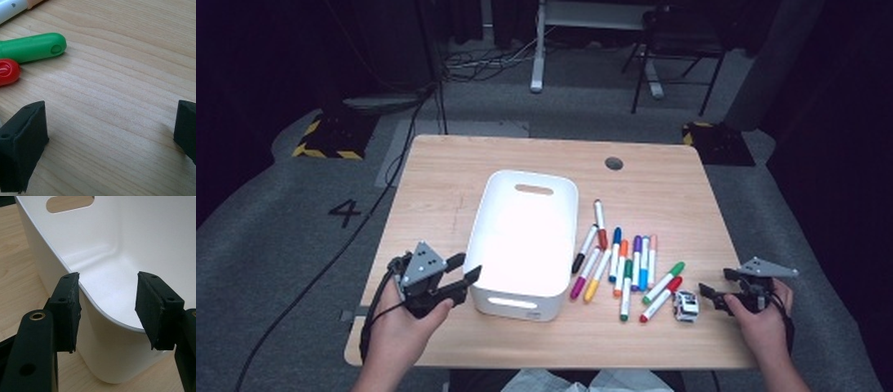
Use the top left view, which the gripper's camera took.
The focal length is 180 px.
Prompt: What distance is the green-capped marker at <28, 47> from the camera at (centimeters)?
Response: about 12.0 cm

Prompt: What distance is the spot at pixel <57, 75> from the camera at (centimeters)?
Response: about 12.7 cm

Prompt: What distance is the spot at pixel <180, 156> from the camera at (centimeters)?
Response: about 10.1 cm

